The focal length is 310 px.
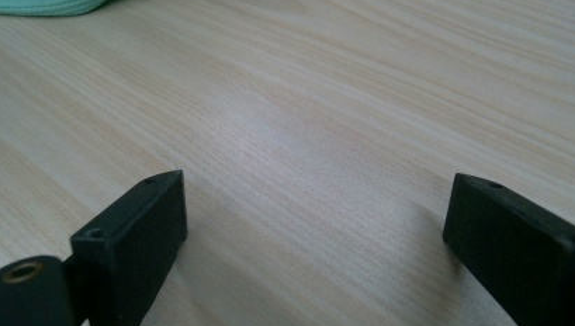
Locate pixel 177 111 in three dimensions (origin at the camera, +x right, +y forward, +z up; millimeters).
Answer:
(-45, 124, 21)

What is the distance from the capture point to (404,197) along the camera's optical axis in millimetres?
107

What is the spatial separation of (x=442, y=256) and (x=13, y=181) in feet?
0.50

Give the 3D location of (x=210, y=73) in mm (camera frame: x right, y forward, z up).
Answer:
(-34, 134, 39)

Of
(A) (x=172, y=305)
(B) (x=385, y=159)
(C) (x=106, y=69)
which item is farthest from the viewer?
(C) (x=106, y=69)

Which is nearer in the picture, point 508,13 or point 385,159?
point 385,159

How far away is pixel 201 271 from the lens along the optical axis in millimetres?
95

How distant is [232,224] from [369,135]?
2.42 inches

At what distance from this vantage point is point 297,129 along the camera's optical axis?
120 millimetres

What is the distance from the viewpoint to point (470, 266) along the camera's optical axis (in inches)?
3.08

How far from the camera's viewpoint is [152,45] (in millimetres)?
143

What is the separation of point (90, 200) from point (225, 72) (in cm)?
7.3

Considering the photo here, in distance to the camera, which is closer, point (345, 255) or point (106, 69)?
point (345, 255)

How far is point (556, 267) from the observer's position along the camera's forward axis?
55mm

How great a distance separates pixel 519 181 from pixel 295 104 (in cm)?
8.7

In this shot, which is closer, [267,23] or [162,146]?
[162,146]

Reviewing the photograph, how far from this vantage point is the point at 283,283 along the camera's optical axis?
9.4 centimetres

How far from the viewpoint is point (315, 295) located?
0.09 metres

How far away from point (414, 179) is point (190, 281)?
3.28 inches

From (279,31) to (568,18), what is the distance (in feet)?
0.47

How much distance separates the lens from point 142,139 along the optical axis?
118 mm

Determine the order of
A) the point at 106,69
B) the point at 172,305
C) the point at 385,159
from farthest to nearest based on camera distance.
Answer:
the point at 106,69 → the point at 385,159 → the point at 172,305

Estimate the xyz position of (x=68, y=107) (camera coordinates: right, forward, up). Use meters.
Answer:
(-0.091, 0.125, 0.023)
